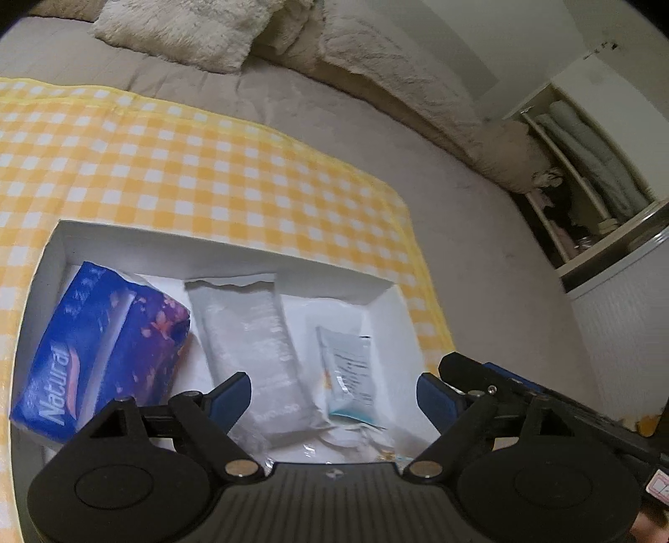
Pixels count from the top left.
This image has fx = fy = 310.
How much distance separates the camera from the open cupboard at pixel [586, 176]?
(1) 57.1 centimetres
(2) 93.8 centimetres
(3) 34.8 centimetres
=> (2)
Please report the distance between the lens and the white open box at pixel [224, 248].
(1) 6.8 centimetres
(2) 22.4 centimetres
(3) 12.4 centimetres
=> (2)
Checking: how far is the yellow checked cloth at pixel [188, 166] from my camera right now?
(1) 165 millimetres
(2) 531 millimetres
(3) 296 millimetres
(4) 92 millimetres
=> (3)
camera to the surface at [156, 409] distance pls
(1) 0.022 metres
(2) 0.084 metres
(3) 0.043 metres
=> (2)
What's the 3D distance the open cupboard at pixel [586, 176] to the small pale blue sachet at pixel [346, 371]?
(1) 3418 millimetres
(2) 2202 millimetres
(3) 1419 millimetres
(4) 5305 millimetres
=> (3)
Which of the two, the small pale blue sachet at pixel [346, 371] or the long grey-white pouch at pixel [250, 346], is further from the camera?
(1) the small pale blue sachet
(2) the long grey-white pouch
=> (1)
